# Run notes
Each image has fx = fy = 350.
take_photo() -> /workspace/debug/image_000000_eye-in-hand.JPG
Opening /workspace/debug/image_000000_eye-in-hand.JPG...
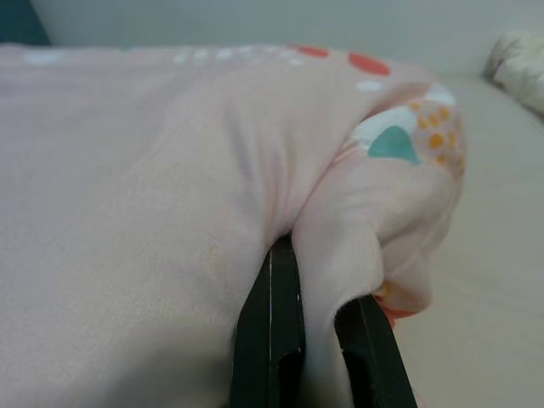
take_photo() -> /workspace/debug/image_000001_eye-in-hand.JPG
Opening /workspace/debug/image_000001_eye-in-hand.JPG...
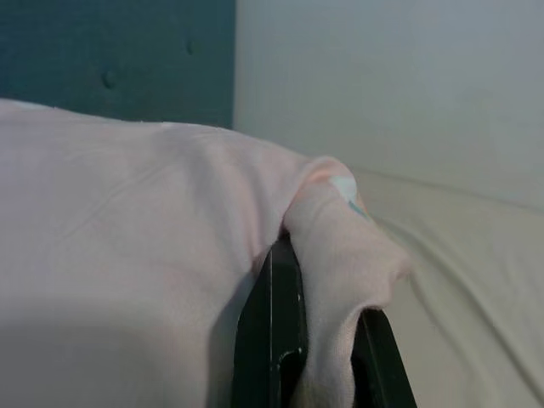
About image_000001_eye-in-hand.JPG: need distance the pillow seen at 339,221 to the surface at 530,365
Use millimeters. Roughly 548 millimeters in a straight line.
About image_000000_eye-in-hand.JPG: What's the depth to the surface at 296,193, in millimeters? Its depth is about 99 millimeters.
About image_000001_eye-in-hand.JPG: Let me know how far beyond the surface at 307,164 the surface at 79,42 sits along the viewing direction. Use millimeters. 249 millimeters, approximately.
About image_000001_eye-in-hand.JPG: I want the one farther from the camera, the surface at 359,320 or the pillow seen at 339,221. The pillow seen at 339,221.
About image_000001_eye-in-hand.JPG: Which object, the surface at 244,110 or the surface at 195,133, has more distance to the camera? The surface at 244,110, by depth.
